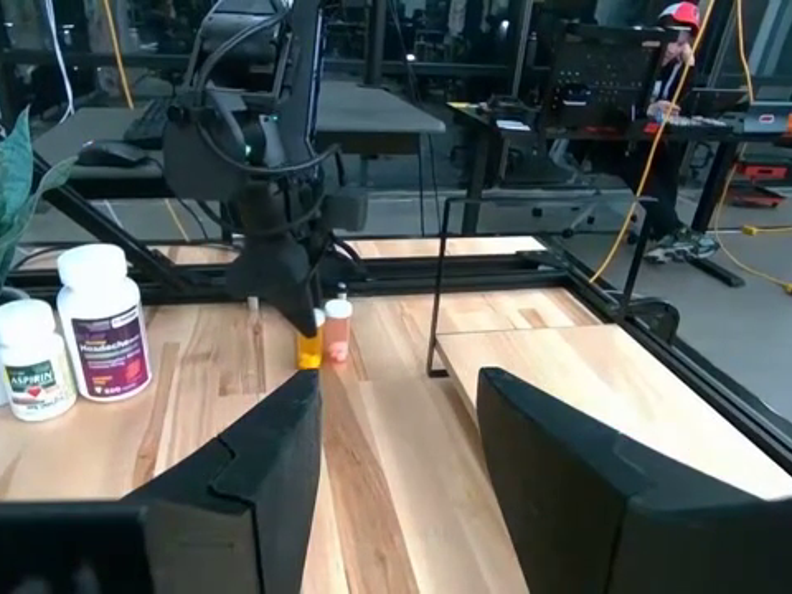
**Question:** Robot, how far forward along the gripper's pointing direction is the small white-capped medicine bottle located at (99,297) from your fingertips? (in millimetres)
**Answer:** Roughly 306 millimetres ahead of the tips.

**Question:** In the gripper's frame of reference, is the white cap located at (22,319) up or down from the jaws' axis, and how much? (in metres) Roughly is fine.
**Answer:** In the gripper's frame, the vertical correction needed to align with the white cap located at (22,319) is 0.11 metres down.

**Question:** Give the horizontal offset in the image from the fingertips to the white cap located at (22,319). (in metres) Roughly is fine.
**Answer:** 0.28 metres left, roughly.

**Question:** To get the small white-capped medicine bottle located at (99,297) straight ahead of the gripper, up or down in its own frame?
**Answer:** For pointing at the small white-capped medicine bottle located at (99,297), the required vertical shift in the gripper's own frame is down.

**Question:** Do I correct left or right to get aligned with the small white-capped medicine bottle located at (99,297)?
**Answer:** I'm going with left.

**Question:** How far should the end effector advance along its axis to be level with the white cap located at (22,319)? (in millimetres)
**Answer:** The white cap located at (22,319) is 290 millimetres ahead.

